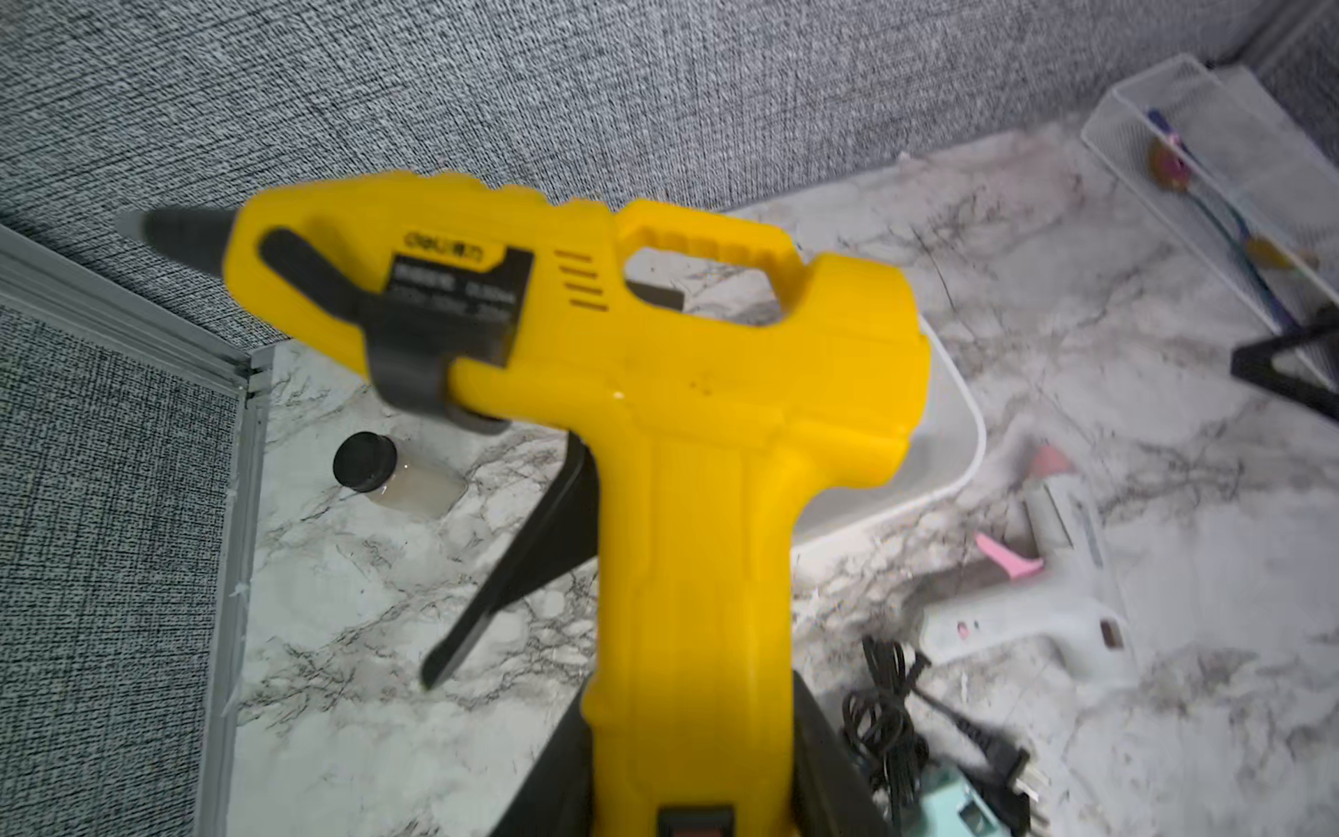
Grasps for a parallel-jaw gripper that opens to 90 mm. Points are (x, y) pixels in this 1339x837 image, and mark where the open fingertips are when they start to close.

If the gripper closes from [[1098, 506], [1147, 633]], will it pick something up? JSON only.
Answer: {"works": false, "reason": "misses"}

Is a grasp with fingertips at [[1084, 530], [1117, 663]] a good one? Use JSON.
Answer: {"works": false, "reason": "too_narrow"}

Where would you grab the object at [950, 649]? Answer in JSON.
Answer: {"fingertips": [[986, 526], [1029, 652]]}

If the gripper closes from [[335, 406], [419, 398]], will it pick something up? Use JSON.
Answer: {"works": false, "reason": "misses"}

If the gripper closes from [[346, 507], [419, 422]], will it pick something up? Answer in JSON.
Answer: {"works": true}

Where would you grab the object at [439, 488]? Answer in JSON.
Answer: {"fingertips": [[351, 511], [423, 428]]}

